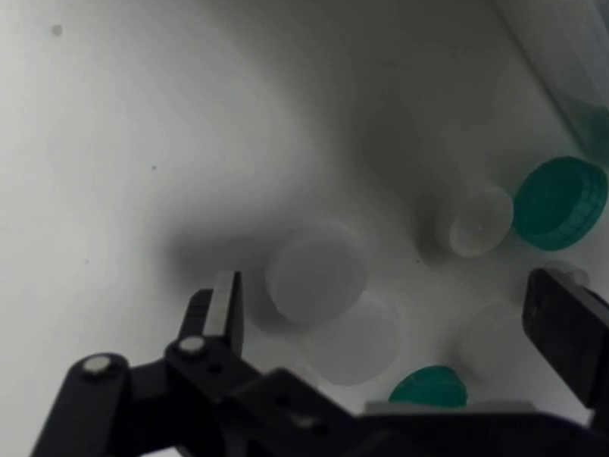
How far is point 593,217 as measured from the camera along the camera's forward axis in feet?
0.74

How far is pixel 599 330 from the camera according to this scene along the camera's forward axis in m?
0.12

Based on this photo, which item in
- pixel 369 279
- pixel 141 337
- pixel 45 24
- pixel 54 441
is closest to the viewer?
pixel 54 441

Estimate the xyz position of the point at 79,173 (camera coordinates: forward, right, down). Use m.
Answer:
(0.151, -0.067, -0.016)

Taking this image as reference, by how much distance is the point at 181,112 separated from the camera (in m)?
0.15

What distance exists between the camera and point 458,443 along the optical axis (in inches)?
3.30

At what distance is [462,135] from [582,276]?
112mm

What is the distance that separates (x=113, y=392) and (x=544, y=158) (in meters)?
0.19

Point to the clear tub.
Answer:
(586, 38)

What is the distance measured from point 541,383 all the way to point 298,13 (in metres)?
0.24

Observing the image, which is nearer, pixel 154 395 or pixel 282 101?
pixel 154 395

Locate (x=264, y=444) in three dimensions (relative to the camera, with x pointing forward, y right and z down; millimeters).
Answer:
(82, -6, 34)

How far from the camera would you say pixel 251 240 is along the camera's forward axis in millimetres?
182

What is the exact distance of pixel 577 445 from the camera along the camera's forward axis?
0.08 meters

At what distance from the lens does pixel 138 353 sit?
18.7 centimetres

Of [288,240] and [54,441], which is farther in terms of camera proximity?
[288,240]

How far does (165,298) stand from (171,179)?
45 mm

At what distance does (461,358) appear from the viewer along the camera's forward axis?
0.26 meters
